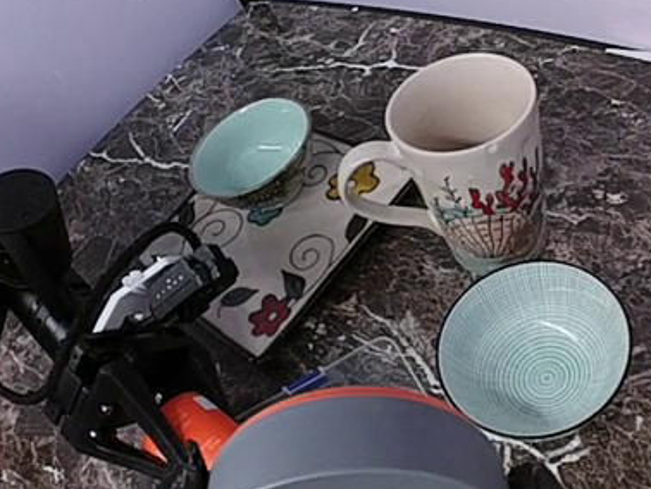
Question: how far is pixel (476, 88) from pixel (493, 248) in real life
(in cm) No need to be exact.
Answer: Approx. 11 centimetres.

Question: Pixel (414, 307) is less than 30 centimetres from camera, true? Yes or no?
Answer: No.

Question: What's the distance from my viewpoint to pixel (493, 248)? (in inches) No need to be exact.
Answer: Approx. 15 inches.

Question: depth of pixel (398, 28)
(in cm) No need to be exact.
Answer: Approx. 67 centimetres.

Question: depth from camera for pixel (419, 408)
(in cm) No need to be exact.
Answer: Approx. 8 centimetres.

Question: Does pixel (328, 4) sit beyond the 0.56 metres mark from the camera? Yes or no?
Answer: Yes.

